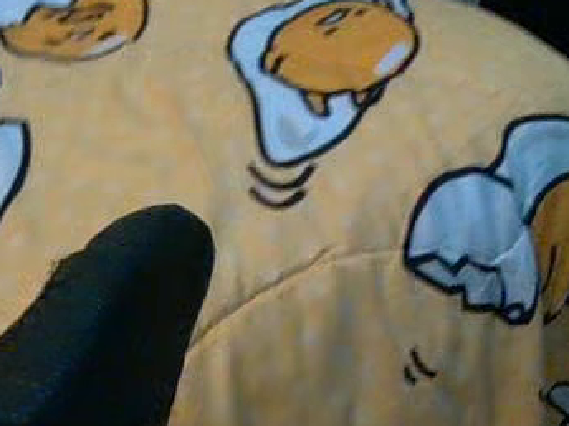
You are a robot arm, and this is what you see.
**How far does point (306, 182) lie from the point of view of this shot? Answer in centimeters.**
roughly 43.0 cm

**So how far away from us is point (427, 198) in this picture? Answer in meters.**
roughly 0.433 m

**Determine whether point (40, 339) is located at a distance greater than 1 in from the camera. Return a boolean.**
true

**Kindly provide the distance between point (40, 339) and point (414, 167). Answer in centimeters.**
roughly 39.0 cm

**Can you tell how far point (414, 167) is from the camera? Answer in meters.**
roughly 0.441 m

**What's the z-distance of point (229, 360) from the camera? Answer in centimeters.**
roughly 37.0 cm

